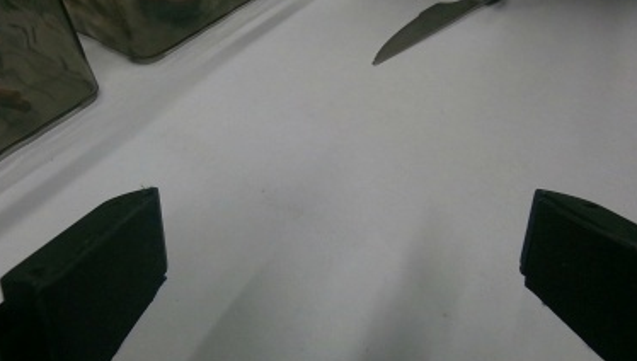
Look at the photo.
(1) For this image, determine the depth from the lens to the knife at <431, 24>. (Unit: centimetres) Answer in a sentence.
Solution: The distance between the lens and the knife at <431, 24> is 25.1 centimetres.
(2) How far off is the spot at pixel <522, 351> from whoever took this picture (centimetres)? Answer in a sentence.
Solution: In this image, the depth of the spot at pixel <522, 351> is roughly 12.3 centimetres.
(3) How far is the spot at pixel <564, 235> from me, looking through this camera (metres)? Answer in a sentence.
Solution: The distance between the lens and the spot at pixel <564, 235> is 0.072 metres.
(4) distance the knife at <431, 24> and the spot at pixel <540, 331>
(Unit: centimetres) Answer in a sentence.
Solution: The real-world distance between the knife at <431, 24> and the spot at pixel <540, 331> is approximately 20.0 centimetres.
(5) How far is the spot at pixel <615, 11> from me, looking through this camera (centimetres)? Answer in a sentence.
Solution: The camera sees the spot at pixel <615, 11> at a depth of 29.2 centimetres.
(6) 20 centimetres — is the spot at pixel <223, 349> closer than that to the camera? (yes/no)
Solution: Yes
